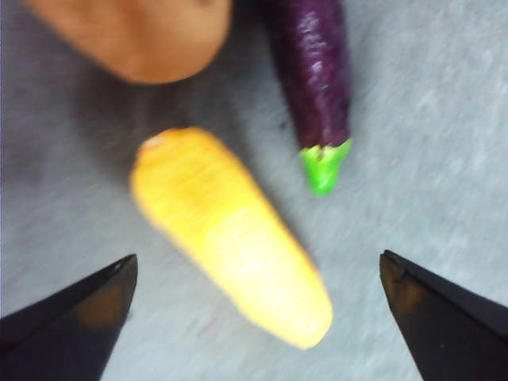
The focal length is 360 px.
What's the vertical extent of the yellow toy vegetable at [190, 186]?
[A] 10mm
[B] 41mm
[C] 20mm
B
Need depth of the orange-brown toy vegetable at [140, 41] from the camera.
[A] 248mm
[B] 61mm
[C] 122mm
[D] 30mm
C
